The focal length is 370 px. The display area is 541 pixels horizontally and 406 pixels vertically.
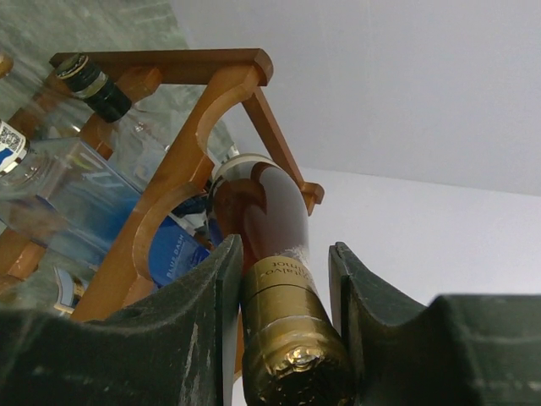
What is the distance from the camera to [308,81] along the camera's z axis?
1.891ft

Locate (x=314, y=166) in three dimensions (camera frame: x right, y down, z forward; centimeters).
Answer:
(8.9, -7.3, 72.0)

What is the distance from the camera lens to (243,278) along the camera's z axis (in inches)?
4.86

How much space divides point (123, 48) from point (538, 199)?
65.4 centimetres

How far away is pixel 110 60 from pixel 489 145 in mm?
512

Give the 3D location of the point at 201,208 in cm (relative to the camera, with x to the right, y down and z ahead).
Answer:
(-7.4, 0.6, 40.8)

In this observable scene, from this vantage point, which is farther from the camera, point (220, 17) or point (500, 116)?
point (220, 17)

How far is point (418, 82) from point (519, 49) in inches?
4.95

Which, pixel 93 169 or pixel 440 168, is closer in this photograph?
pixel 93 169

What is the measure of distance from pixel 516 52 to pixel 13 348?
0.533 m

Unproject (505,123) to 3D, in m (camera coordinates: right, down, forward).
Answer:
(0.331, -0.113, 0.485)

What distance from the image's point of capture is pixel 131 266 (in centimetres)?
24.0

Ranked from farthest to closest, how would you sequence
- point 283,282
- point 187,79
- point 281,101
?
point 281,101 → point 187,79 → point 283,282

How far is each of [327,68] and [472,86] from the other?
206 mm

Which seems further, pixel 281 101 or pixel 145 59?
pixel 281 101

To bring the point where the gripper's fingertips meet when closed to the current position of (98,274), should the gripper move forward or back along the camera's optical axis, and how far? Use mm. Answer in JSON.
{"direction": "forward", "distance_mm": 99}

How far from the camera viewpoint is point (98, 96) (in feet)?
1.031

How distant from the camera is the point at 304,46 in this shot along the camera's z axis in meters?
0.532

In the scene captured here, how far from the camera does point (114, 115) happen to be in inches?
12.98

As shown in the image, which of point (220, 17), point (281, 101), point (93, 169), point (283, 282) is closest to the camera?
point (283, 282)

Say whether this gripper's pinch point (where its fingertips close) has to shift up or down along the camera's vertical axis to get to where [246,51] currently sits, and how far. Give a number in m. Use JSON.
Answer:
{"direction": "up", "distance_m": 0.146}

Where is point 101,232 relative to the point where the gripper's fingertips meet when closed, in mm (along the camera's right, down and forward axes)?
(-130, 3, 128)

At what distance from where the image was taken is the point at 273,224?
21.0 centimetres

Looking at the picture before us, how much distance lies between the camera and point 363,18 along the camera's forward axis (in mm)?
463

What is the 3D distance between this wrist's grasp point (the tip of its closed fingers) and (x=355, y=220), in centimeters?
49.1

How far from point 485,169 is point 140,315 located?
0.610 meters

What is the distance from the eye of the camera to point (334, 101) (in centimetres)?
58.3
